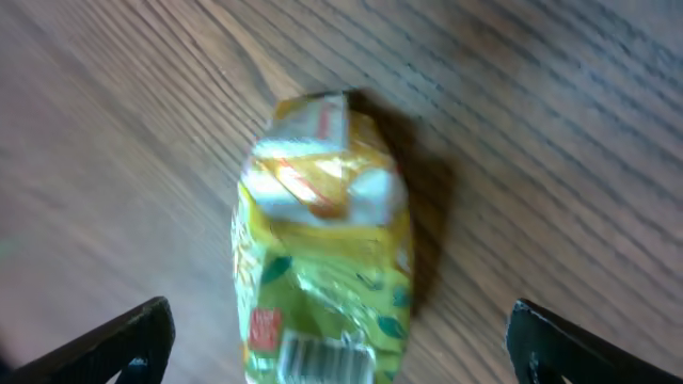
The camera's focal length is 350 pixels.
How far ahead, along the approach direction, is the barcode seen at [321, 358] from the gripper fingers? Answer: Close to 1.1 centimetres.
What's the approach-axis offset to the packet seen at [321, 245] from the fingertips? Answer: Something like 2.3 centimetres.
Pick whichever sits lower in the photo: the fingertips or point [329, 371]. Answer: In the photo, point [329, 371] appears lower than the fingertips.
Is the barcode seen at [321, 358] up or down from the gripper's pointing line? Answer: It's down in the gripper's frame.
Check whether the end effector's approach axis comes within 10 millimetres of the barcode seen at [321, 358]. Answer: No
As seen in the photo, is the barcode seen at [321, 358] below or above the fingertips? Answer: The barcode seen at [321, 358] appears below the fingertips in the photo.
